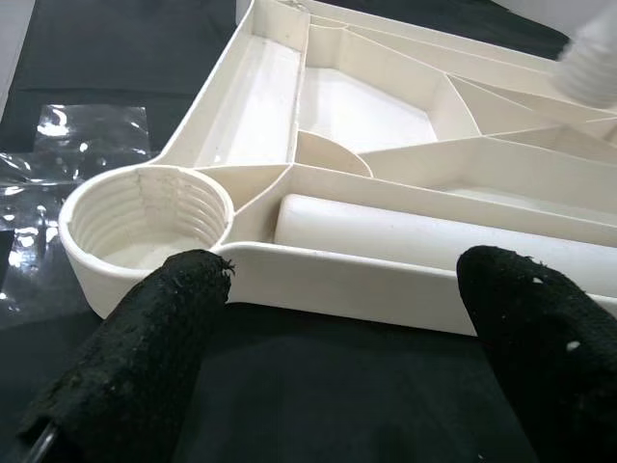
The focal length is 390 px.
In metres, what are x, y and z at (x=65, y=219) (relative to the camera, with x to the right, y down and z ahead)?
(-0.078, -0.004, 0.123)

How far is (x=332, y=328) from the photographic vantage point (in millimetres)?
153

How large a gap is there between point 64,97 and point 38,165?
6.5 cm

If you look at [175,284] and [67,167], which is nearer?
[175,284]

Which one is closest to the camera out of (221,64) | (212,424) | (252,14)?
(212,424)

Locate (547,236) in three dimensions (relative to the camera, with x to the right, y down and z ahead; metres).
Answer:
(0.111, 0.002, 0.184)

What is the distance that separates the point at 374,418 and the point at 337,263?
55 mm

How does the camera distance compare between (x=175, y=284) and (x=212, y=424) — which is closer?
(x=175, y=284)

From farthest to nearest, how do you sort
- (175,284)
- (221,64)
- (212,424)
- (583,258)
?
(221,64) → (583,258) → (212,424) → (175,284)

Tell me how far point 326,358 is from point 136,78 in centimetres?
22.2

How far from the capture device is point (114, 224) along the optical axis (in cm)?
14.6

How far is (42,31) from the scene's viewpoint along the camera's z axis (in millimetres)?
278

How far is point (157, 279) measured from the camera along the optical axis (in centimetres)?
7.6

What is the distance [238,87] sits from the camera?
28.0 cm

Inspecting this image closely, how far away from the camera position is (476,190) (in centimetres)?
24.2

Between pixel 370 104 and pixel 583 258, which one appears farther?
pixel 370 104

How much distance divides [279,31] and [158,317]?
1.118 feet

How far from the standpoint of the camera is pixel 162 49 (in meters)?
0.29

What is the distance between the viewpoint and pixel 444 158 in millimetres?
225

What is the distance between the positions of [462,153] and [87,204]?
19.4 cm

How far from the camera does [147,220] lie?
6.08 inches

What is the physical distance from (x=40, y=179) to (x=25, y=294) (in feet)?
0.21

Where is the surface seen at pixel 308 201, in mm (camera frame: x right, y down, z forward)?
(-1, -12, 159)
